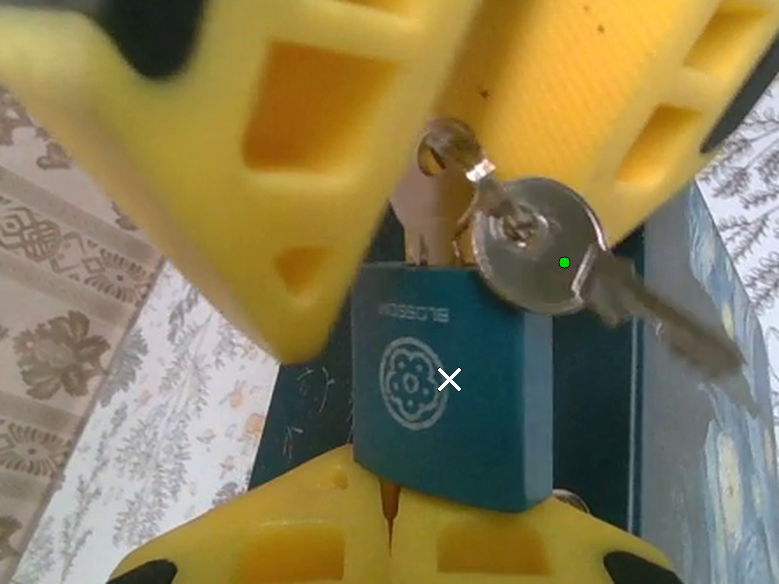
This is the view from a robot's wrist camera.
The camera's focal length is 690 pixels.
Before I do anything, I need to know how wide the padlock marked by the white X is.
2.4 cm

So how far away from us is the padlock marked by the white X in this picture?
7.3 cm

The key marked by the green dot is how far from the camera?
6.7 cm

